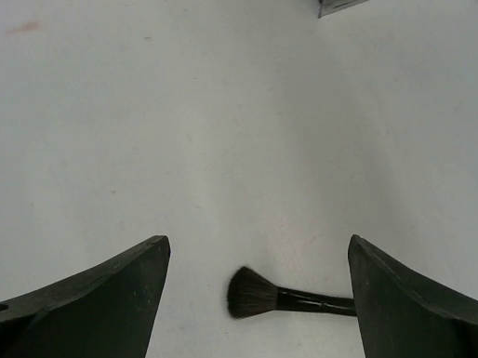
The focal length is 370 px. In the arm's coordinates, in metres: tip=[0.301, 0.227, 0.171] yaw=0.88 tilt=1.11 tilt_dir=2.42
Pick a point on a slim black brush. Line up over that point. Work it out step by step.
Slim black brush: pixel (253, 296)
Going straight down, the gripper lands at: (254, 267)
Gap right in the image ≈ -0.001 m
Gap up in the image ≈ -0.023 m
Image right, in the arm's axes = (cos(yaw), sin(yaw)) = (cos(0.88), sin(0.88)) = (0.637, 0.771)
Image up, in the arm's axes = (-sin(yaw), cos(yaw)) = (-0.771, 0.637)
Move = gap right · image right + gap up · image up = -0.001 · (0.637, 0.771) + (-0.023) · (-0.771, 0.637) = (0.017, -0.015) m
Target = tip + move = (0.301, 0.227) + (0.017, -0.015) = (0.318, 0.212) m
Distance to move = √(0.017² + (-0.015)²) = 0.023 m
Lined up already (within 0.02 m)? 0.023 ≥ 0.02, so no
